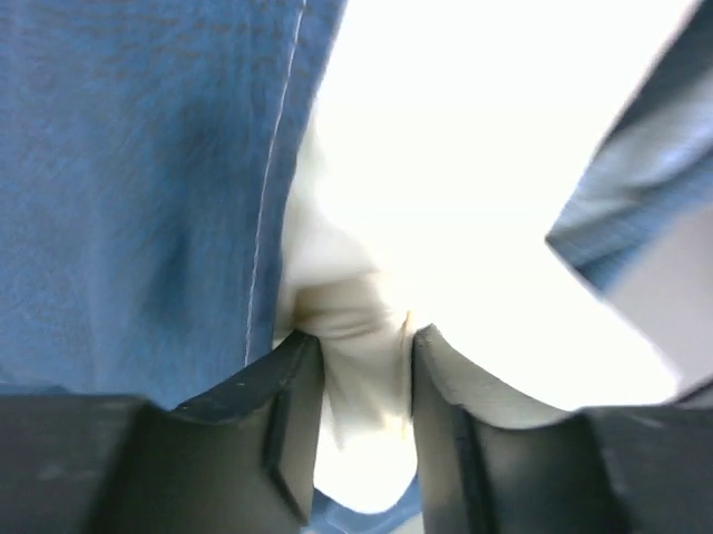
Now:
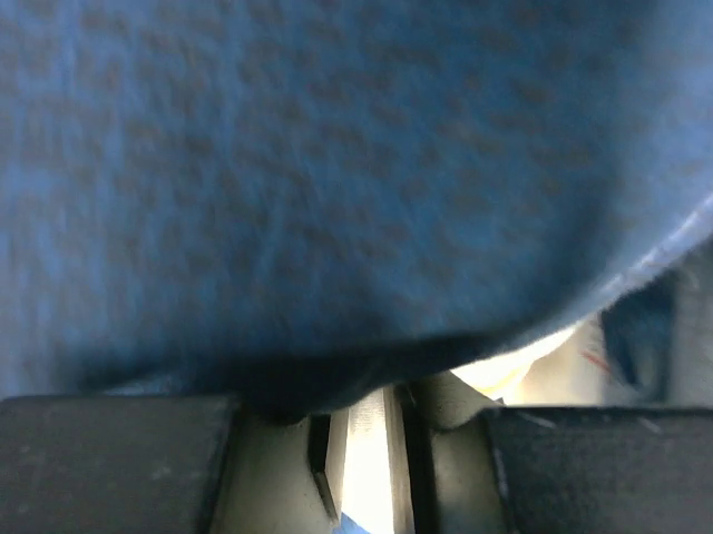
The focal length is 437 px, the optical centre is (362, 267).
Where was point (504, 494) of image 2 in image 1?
on the gripper
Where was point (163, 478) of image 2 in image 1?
on the gripper
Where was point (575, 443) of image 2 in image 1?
on the gripper
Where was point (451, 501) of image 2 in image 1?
on the gripper
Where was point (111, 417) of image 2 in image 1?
on the gripper
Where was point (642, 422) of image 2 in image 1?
on the gripper
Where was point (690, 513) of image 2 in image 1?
on the gripper
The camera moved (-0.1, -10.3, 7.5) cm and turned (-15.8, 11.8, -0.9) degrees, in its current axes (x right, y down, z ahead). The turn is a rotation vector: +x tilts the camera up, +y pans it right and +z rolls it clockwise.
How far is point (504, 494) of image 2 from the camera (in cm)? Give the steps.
Same point in image 1: it moves with the camera, so can't triangulate
Depth ≈ 3.0 cm
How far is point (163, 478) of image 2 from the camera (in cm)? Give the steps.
Same point in image 1: it moves with the camera, so can't triangulate
Depth ≈ 3.0 cm
